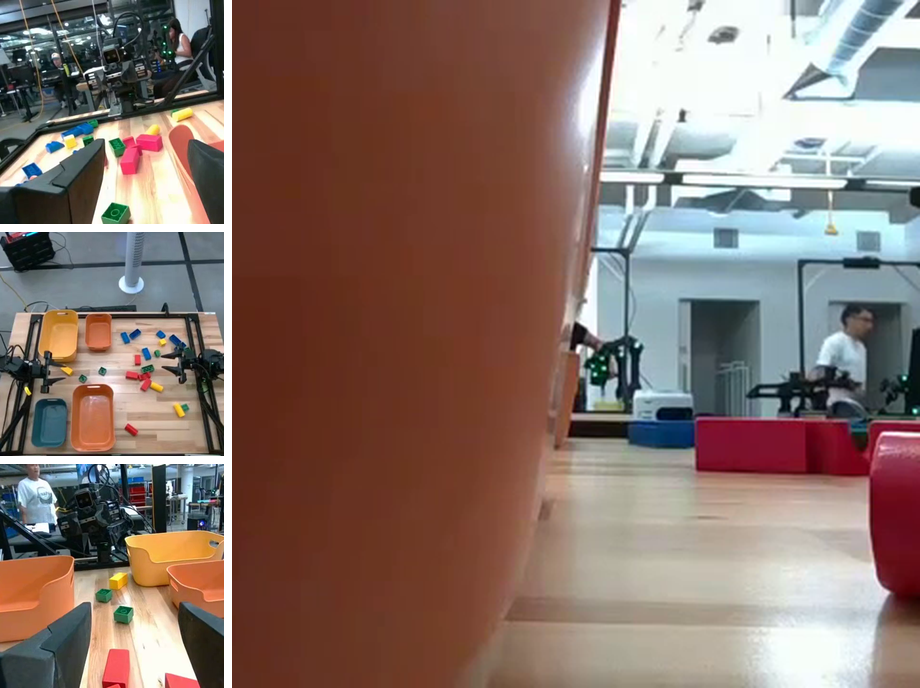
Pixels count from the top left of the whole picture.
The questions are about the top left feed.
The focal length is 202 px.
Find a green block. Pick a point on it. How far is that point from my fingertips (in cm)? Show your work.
Where the fingertips would meet: pixel (148, 149), depth ≈ 11.0 cm
Green block: pixel (115, 213), depth ≈ 30.7 cm
Forward = object depth - fingertip depth = 30.7 - 11.0 = 19.7 cm
Right of the fingertips ≈ -3.2 cm
Down from the fingertips ≈ 13.4 cm
Total distance = √(forward² + right² + down²) = √(19.7² + (-3.2)² + 13.4²) = 24.0 cm
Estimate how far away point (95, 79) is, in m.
0.593
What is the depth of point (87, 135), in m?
0.687
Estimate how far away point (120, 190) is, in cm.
38.0
